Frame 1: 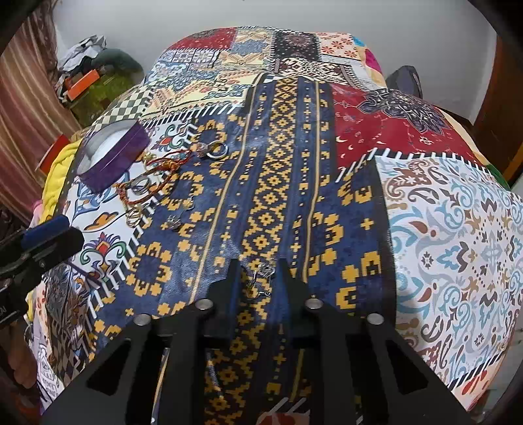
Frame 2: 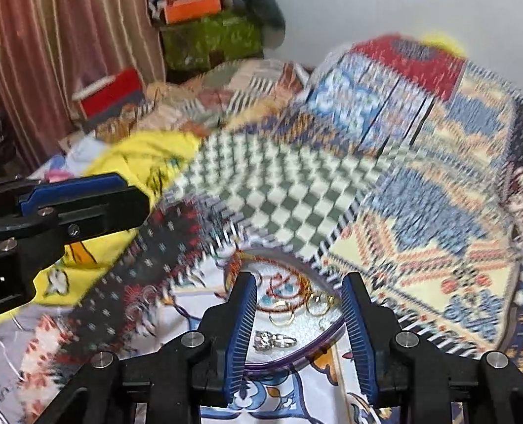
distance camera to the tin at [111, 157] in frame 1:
7 inches
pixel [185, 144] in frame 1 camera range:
8 inches
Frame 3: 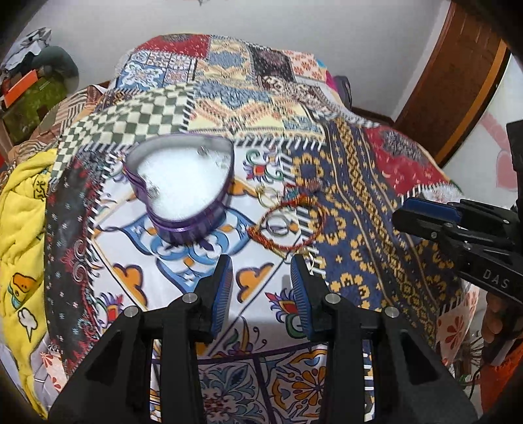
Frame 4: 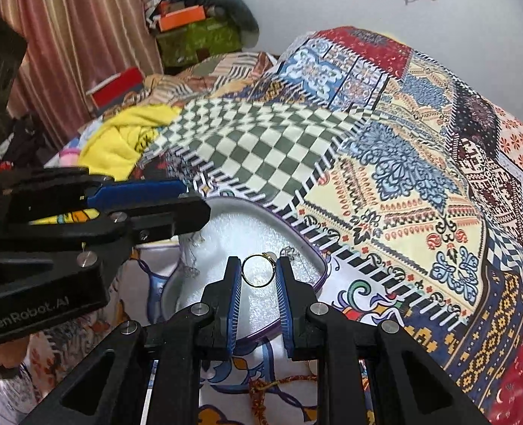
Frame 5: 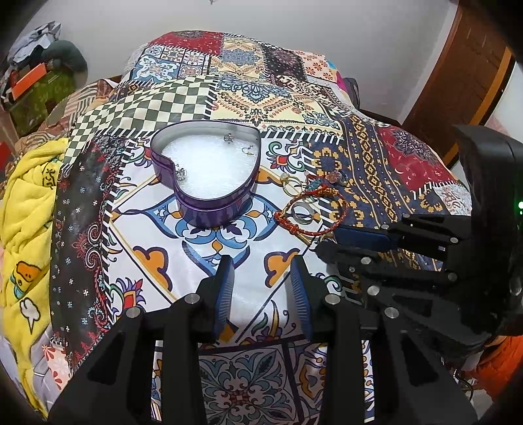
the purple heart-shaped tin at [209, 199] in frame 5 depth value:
5 inches
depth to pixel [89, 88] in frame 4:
44 inches
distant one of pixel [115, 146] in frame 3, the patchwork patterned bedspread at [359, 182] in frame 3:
the patchwork patterned bedspread at [359, 182] in frame 3
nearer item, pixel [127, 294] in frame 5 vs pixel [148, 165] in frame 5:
pixel [127, 294] in frame 5
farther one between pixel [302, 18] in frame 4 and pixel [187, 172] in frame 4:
pixel [302, 18] in frame 4
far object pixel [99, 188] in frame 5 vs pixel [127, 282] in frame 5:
pixel [99, 188] in frame 5
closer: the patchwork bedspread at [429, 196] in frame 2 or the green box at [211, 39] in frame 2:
the patchwork bedspread
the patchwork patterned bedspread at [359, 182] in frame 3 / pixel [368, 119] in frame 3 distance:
80 inches
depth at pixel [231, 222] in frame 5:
6 inches
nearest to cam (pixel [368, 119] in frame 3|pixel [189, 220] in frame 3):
pixel [189, 220] in frame 3
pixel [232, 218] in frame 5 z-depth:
6 inches
